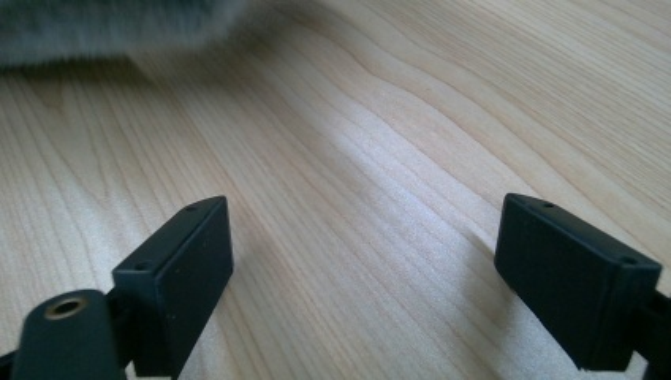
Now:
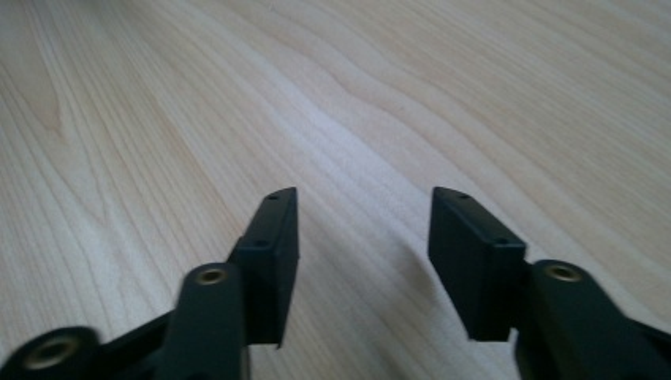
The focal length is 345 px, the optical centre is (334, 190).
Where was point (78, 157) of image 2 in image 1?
[80, 136]
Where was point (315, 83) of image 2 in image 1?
[334, 63]
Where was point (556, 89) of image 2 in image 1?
[594, 71]
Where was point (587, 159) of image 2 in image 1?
[634, 143]
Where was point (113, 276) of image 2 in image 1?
[112, 262]
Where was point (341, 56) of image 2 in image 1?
[360, 36]
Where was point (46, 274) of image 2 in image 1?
[40, 259]
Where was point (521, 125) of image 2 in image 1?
[557, 108]
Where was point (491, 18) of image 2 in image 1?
out of view
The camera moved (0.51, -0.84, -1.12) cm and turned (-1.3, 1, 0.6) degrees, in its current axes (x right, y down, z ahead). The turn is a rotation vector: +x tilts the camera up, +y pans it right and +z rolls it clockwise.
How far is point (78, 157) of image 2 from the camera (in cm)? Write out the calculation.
Match in image 1: (80, 136)
Lens distortion: small
With the camera's turn undone = (80, 136) rotated by (1.3, -1, -0.6) degrees = (69, 130)
Disparity in y = 130 - 157 = -27 px
Pixels from centre = 130 - 190 = -60 px
Depth = (focal length * move down - pixels from centre * move ahead) / disparity = (345 * (-0.84) - (-60) * (-1.12)) / (-27) = (-289.8 - 67.2) / (-27) = -357 / (-27) = 13.2 cm
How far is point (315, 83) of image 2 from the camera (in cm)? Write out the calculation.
Match in image 1: (334, 63)
Lens distortion: small
With the camera's turn undone = (334, 63) rotated by (1.3, -1, -0.6) degrees = (327, 54)
Disparity in y = 54 - 83 = -29 px
Pixels from centre = 54 - 190 = -136 px
Depth = (focal length * move down - pixels from centre * move ahead) / disparity = (345 * (-0.84) - (-136) * (-1.12)) / (-29) = (-289.8 - 152.32) / (-29) = -442.12 / (-29) = 15.2 cm
